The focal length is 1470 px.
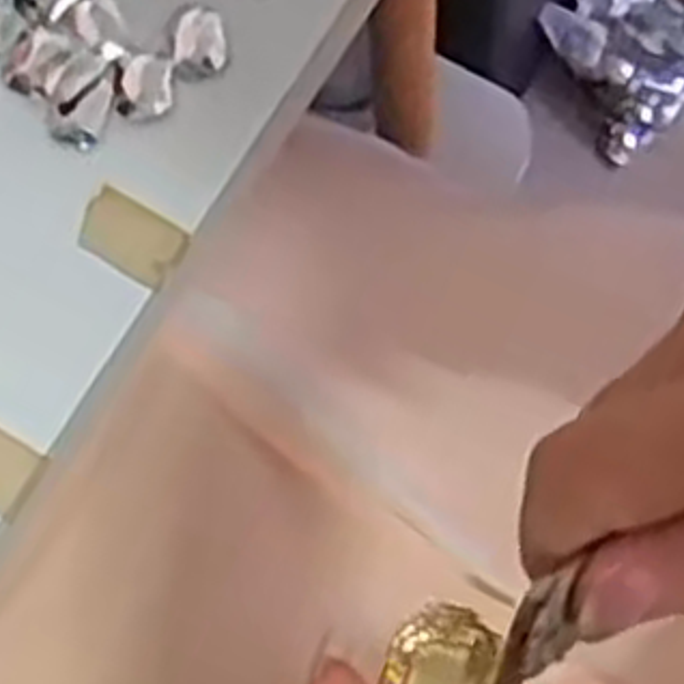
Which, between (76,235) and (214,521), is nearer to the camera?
(76,235)

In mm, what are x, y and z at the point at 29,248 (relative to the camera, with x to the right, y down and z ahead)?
(-69, -21, 331)

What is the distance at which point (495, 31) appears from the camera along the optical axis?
80.1 cm

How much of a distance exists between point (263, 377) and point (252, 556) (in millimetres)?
47

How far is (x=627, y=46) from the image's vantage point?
85.7cm

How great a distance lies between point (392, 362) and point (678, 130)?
22.30 inches

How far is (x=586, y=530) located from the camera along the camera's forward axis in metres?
0.233

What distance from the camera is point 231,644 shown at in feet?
1.254

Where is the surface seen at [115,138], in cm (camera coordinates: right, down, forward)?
(-5.1, -4.6, 33.8)

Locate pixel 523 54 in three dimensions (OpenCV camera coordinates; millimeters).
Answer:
(102, -161, 827)

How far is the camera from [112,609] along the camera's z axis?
1.214ft

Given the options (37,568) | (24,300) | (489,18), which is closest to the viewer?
(24,300)

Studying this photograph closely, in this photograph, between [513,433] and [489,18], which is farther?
[489,18]

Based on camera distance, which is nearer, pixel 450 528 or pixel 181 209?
pixel 181 209

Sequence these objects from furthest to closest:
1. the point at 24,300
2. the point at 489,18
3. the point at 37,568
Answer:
the point at 489,18
the point at 37,568
the point at 24,300

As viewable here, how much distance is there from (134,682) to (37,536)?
4.5cm

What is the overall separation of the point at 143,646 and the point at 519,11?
1.731 feet

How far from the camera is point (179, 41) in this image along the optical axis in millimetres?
343

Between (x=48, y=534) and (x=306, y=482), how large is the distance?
6.7 centimetres

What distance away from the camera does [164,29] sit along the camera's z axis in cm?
34.4

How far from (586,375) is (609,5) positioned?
497 millimetres

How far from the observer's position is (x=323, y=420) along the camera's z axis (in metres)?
0.386

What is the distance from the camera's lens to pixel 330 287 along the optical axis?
394mm
